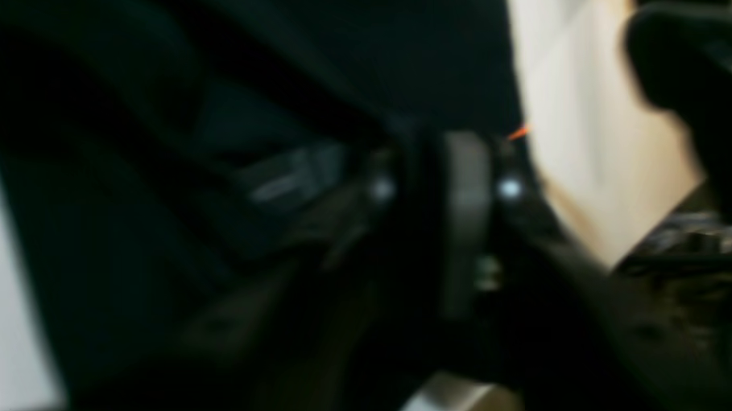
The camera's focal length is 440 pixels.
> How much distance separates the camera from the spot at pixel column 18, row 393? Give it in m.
around 0.120 m
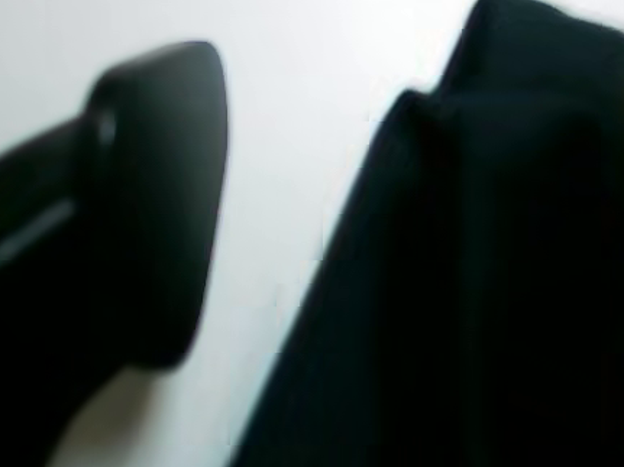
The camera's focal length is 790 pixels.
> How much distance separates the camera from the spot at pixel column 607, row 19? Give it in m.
around 0.157 m
